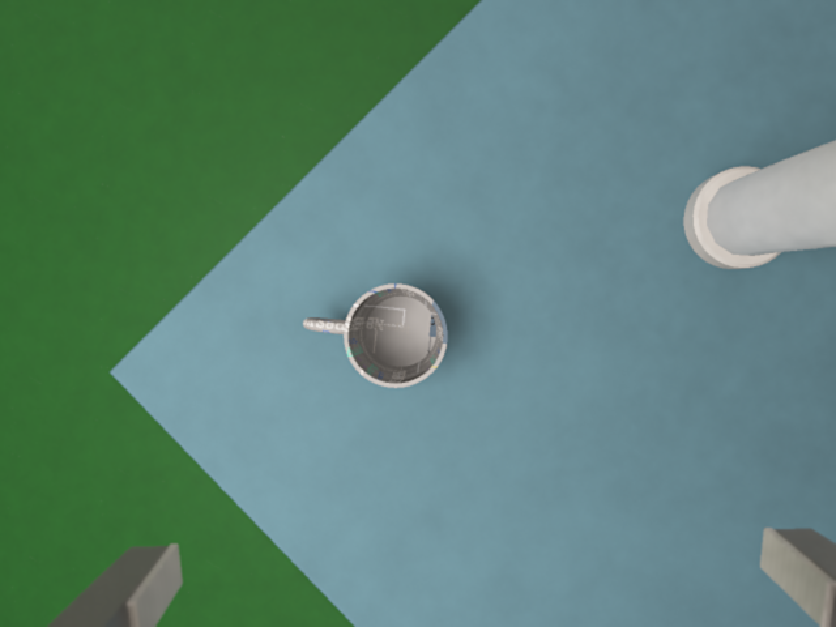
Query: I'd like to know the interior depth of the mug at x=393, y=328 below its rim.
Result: 7.2 cm
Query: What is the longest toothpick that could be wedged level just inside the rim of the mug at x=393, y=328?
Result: 7.6 cm
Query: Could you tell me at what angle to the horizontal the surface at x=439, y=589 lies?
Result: 0 degrees
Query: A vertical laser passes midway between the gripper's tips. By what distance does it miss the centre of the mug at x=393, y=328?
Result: 4.3 cm
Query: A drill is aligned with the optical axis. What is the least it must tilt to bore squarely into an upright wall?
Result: 88 degrees
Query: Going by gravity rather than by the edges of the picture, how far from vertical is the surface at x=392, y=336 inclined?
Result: 90 degrees
